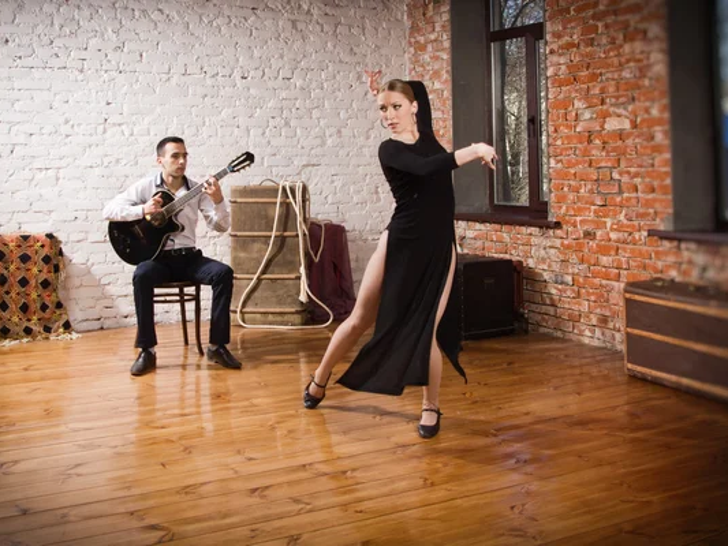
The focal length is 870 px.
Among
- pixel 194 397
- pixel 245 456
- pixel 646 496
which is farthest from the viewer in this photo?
pixel 194 397

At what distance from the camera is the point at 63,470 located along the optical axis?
3.05m

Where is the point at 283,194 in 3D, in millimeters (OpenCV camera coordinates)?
(-546, -532, 5903)

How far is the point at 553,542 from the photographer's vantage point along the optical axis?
2.30m

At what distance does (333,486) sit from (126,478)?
0.72 metres

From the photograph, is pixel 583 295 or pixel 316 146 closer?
pixel 583 295

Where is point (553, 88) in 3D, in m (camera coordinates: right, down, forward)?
(1.06, -1.03, 4.86)

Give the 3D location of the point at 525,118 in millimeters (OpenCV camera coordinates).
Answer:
(1053, -1013, 5687)

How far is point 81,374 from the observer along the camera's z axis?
4599 mm

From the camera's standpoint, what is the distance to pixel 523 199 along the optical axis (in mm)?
5812

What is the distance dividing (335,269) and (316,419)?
2831mm

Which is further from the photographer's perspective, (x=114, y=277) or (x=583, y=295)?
(x=114, y=277)

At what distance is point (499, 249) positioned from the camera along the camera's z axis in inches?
226

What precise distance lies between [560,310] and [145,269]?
94.7 inches

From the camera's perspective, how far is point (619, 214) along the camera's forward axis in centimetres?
460

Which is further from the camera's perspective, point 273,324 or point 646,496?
point 273,324

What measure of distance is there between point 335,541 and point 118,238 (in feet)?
9.48

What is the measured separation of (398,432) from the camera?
11.3 feet

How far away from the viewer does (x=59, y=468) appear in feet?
10.1

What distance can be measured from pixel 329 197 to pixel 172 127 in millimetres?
1300

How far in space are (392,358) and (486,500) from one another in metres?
0.70

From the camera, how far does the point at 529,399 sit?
387 centimetres

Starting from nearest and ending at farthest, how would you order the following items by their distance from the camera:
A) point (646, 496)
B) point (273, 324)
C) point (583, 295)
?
point (646, 496)
point (583, 295)
point (273, 324)
